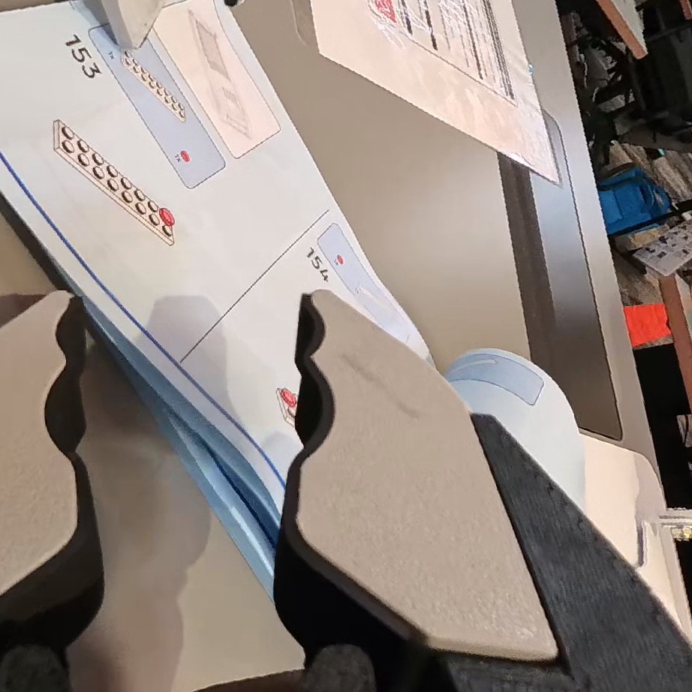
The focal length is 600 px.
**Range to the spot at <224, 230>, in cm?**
The camera is 19 centimeters from the spot at <224, 230>.

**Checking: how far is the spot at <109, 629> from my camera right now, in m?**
Around 0.13 meters.

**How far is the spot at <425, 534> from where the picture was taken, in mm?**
Looks like 78 millimeters.

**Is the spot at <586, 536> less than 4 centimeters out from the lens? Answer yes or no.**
no

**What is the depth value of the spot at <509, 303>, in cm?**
Depth: 37 centimeters.

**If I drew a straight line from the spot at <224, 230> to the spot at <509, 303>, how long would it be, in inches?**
Close to 9 inches.

